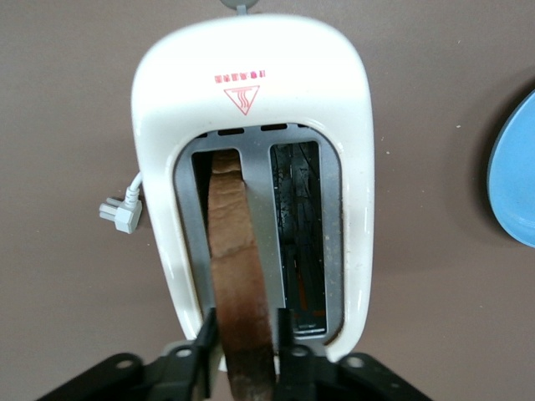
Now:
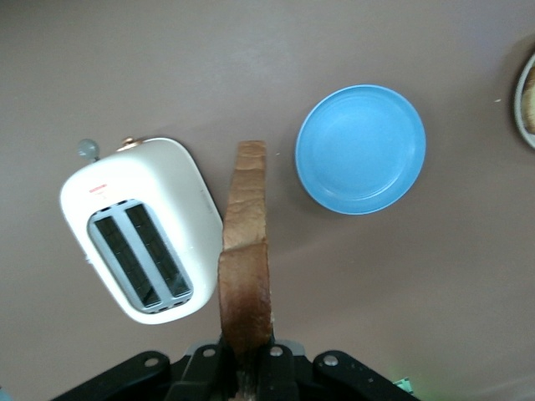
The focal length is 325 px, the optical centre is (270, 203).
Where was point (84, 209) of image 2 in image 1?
[188, 117]
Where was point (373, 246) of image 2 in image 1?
[516, 294]
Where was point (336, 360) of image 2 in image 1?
on the gripper
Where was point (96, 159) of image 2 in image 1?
[241, 11]
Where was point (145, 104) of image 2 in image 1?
out of view
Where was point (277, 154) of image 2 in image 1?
[455, 128]
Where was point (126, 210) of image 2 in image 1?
[274, 148]
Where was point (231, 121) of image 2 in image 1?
[413, 51]
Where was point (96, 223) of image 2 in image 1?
[195, 157]
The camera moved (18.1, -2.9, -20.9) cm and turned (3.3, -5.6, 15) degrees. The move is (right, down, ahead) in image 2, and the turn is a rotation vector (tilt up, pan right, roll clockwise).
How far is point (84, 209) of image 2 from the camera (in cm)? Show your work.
Match in image 1: (188, 117)
Lens distortion: small
Corrected for the turn = (188, 117) rotated by (-3.3, 5.6, -15) degrees = (205, 157)
Shift in x = 205 - 84 = 121 px
Pixels from centre = 205 - 270 = -65 px
Depth = (focal length * move right - pixels from centre * move ahead) / shift = (325 * 18.1 - (-65) * (-20.9)) / 121 = (5882.5 - 1358.5) / 121 = 4524 / 121 = 37.4 cm
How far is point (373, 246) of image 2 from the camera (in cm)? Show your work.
Match in image 1: (516, 294)
Lens distortion: small
Corrected for the turn = (516, 294) rotated by (-3.3, 5.6, -15) degrees = (594, 245)
Shift in x = 594 - 373 = 221 px
Pixels from centre = 594 - 270 = 324 px
Depth = (focal length * move right - pixels from centre * move ahead) / shift = (325 * 18.1 - 324 * (-20.9)) / 221 = (5882.5 - (-6771.6)) / 221 = 12654.1 / 221 = 57.3 cm
